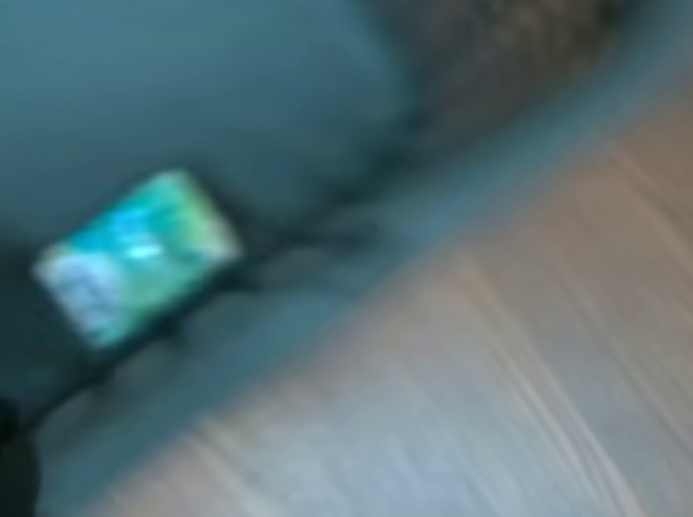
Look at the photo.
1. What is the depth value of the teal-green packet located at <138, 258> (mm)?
427 mm.
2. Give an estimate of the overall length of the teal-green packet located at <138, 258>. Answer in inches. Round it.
3 in.
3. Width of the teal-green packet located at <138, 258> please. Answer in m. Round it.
0.06 m.
